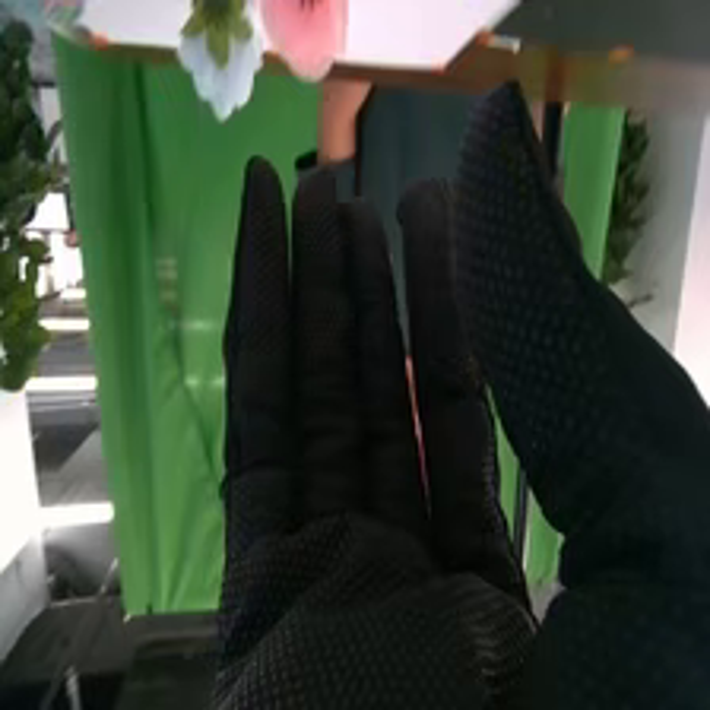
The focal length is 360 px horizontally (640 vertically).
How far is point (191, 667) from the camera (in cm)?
239.9
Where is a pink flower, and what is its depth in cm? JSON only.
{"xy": [309, 36], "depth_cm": 18.4}
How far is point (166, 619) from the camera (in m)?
2.604
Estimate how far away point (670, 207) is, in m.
2.504
